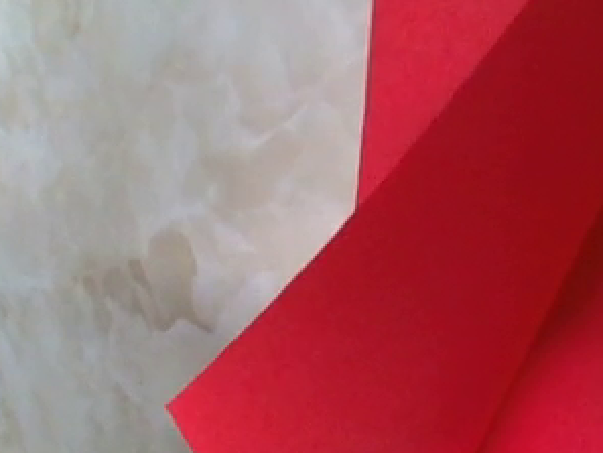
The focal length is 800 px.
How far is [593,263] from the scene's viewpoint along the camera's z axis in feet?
0.351

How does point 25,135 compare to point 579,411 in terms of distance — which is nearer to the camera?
point 579,411

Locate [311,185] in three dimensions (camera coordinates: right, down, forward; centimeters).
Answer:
(0.2, -0.8, 15.9)

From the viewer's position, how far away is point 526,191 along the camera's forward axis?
11.0 centimetres

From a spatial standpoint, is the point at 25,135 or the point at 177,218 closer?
the point at 177,218

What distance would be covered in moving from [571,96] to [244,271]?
9.6 centimetres

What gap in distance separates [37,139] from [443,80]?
178 mm

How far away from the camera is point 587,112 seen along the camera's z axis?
0.339ft

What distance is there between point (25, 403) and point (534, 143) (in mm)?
273

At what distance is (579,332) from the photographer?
110 millimetres

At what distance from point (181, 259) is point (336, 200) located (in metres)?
0.065

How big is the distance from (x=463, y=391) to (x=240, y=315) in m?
0.076

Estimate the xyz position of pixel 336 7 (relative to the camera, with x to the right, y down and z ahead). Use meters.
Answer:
(0.007, -0.038, 0.146)

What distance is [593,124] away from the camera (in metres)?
0.103

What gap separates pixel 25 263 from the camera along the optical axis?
0.300 metres

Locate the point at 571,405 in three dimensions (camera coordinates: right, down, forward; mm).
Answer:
(40, 26, 112)

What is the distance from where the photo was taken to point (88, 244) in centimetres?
25.2

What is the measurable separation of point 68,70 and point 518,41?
0.167 m

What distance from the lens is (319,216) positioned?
0.516 ft

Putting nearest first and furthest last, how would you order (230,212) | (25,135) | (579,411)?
(579,411)
(230,212)
(25,135)

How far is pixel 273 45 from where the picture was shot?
16.3cm

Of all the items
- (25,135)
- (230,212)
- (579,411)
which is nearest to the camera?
(579,411)
